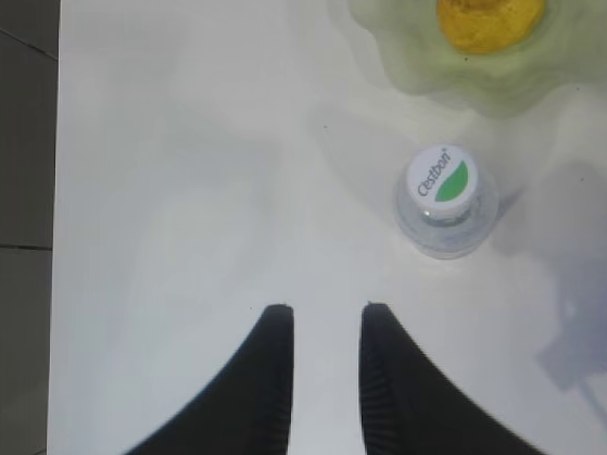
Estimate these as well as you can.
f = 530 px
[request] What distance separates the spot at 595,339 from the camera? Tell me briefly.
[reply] 37.1 cm.
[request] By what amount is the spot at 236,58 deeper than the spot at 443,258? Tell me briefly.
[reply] Something like 7.3 cm.
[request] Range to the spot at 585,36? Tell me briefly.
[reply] Close to 38.7 cm.
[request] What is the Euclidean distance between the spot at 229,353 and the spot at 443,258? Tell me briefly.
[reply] My estimate is 18.9 cm.
